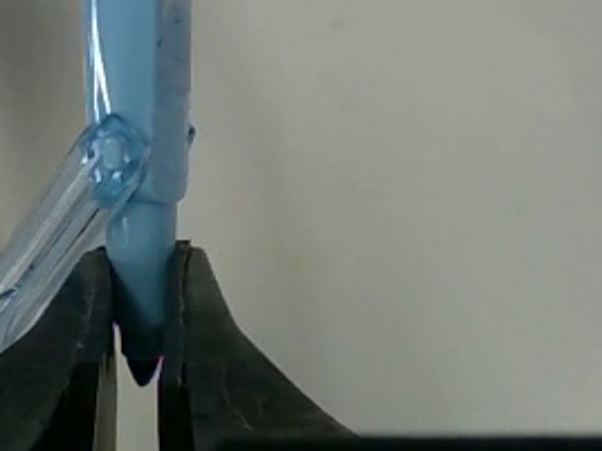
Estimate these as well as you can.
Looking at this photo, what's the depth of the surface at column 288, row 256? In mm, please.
The depth is 340 mm.
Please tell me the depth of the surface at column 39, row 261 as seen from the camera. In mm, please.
About 134 mm from the camera.
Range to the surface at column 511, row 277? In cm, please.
The depth is 29.9 cm.
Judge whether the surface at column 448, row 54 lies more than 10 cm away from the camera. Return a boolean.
True
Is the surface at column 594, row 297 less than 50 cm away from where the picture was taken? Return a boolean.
True
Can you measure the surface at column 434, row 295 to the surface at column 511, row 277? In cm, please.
They're about 2.6 cm apart.
